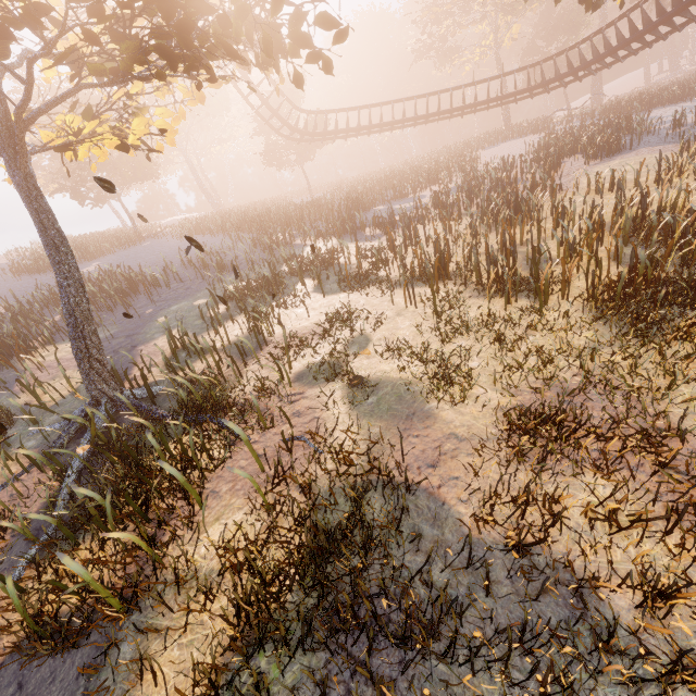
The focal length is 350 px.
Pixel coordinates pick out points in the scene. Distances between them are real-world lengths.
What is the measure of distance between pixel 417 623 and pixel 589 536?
6.71 ft

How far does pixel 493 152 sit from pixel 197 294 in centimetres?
3325

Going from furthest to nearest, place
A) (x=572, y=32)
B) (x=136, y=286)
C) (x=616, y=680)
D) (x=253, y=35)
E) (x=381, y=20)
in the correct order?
(x=381, y=20)
(x=572, y=32)
(x=136, y=286)
(x=253, y=35)
(x=616, y=680)

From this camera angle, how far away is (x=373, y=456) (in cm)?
518

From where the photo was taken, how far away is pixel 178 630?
3.86 m

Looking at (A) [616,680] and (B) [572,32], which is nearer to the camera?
(A) [616,680]

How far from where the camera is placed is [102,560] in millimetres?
4578

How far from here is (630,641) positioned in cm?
292

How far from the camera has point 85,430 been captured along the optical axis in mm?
8102

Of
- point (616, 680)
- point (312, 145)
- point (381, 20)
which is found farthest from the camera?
point (381, 20)

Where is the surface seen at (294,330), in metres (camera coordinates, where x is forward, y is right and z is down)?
(10.34, -1.60, -0.53)

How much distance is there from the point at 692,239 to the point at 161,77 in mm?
11414

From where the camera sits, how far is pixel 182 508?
18.0ft

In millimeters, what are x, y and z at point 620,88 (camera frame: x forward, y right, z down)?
(78188, 61206, -58274)

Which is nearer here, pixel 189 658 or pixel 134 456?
pixel 189 658

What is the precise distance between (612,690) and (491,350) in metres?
5.21

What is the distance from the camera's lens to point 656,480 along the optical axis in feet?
13.3

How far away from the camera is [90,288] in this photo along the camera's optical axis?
1588 cm

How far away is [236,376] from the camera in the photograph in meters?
8.21

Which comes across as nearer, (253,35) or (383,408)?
(383,408)

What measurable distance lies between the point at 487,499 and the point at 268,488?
3.18 m

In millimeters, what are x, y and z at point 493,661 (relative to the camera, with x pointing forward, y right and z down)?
(2920, 1218, 2632)

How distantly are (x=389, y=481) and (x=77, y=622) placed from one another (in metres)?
4.24
